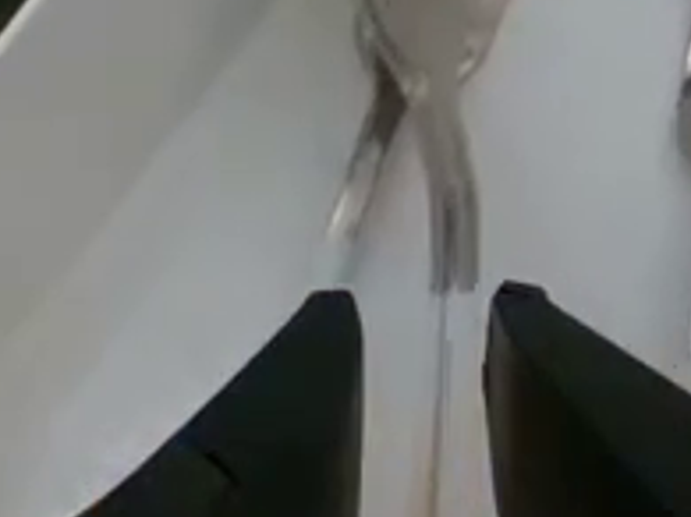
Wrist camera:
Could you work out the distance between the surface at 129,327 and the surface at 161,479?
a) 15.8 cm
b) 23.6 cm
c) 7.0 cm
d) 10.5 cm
d
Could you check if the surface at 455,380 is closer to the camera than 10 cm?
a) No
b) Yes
a
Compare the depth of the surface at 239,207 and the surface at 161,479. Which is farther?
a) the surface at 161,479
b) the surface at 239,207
b
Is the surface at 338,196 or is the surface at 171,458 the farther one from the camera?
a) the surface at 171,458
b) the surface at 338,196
b
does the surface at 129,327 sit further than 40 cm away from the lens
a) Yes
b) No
b
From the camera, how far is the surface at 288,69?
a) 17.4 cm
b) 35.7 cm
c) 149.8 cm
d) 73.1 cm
a
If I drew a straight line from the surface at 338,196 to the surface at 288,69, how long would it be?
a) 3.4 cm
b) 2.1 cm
b
